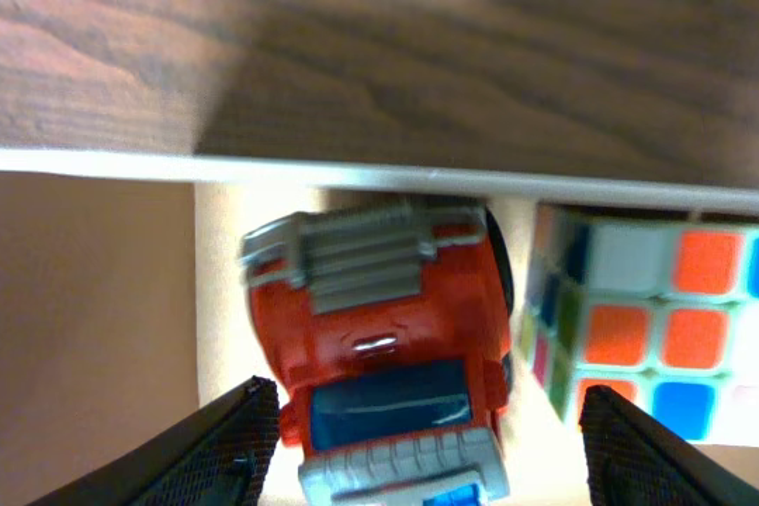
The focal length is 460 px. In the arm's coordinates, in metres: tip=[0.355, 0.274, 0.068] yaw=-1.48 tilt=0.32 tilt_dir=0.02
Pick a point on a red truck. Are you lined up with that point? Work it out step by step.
Red truck: at (383, 338)
Where the gripper would land: (426, 418)
Offset right in the image ≈ -0.009 m
Offset up in the image ≈ 0.017 m
Image right, in the arm's axes = (cos(yaw), sin(yaw)) = (cos(-1.48), sin(-1.48)) = (0.091, -0.996)
Image up, in the arm's axes = (-sin(yaw), cos(yaw)) = (0.996, 0.091)
Move = offset right * image right + offset up * image up = -0.009 * (0.091, -0.996) + 0.017 * (0.996, 0.091) = (0.016, 0.011) m
New position = tip + move = (0.355, 0.274) + (0.016, 0.011) = (0.371, 0.285) m
Distance to move = sqrt(0.016^2 + 0.011^2) = 0.019 m
Lined up (within 0.02 m)? 0.019 < 0.02, so yes
